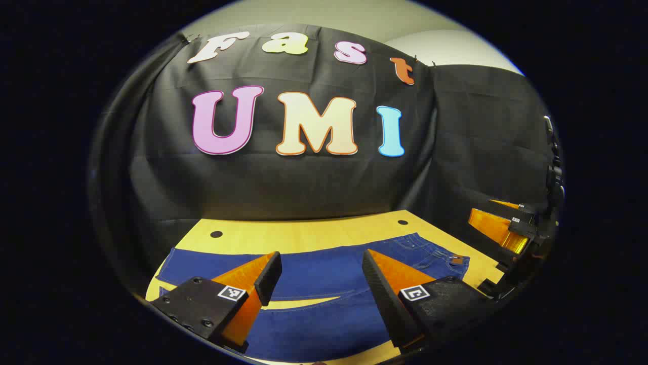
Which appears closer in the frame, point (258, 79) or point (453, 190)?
point (258, 79)

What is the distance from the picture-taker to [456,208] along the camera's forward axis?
0.598 metres

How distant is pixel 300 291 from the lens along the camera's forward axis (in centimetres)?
28.7

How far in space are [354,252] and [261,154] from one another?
1.565ft

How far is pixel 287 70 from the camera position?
1.496 feet

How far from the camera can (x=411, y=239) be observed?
49.3 centimetres

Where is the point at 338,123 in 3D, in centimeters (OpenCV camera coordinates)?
(5.4, -25.6, 55.6)

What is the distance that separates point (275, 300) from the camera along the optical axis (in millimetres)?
251

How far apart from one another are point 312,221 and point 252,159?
366mm

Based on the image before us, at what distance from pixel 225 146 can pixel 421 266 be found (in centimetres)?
76.4

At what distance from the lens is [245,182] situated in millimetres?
544

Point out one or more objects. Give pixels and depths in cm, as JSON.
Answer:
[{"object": "wooden table", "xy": [303, 233], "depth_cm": 56.0}, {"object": "jeans", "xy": [324, 284], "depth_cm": 31.2}]

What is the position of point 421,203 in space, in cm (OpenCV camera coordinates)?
(52.9, 11.7, 75.0)

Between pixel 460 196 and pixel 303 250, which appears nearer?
pixel 303 250

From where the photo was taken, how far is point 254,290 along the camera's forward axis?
7.3 cm

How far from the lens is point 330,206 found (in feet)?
2.135

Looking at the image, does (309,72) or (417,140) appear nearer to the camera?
(309,72)

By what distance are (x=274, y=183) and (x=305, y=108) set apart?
1.094 ft
